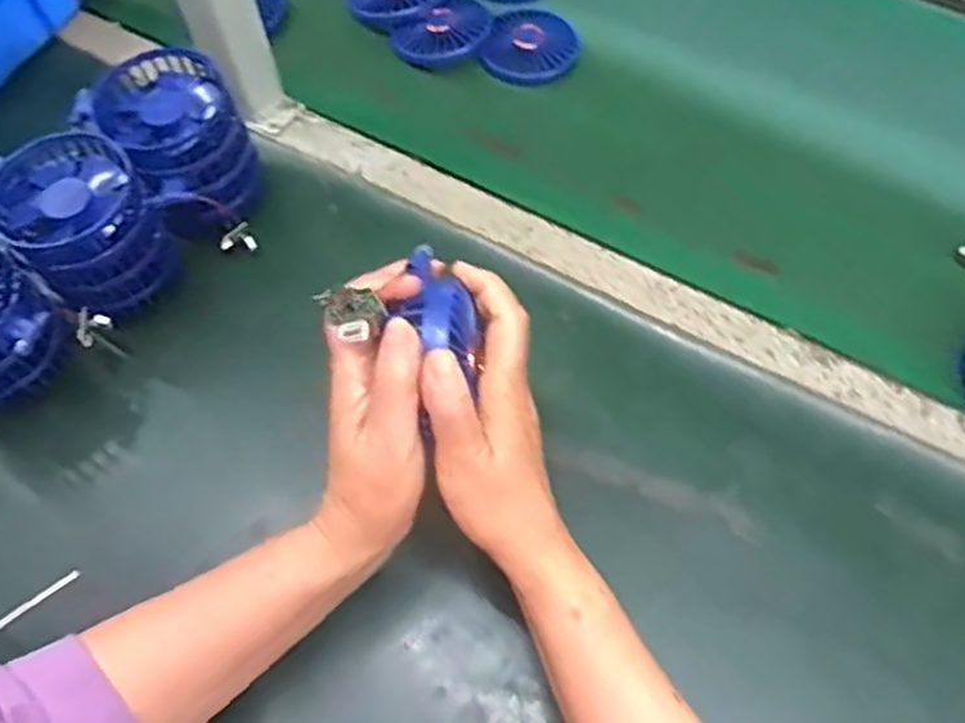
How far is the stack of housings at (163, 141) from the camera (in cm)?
57.9
